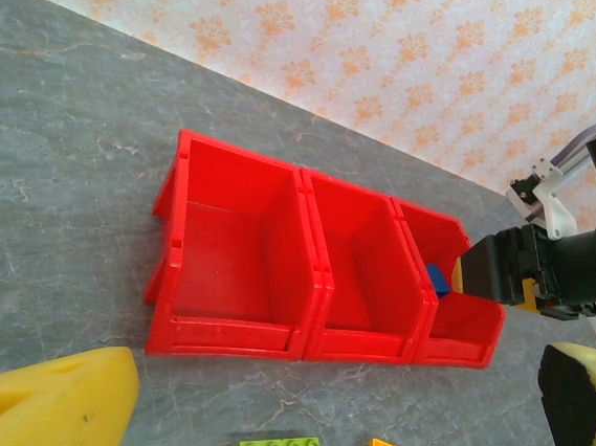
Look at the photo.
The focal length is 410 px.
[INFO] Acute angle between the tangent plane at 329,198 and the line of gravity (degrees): 2
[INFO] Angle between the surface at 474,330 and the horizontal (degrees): 88
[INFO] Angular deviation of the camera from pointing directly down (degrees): 50
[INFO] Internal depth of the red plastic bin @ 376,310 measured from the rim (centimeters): 7.8
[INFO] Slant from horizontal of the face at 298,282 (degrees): 90
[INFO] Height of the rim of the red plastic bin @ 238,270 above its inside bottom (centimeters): 7.7
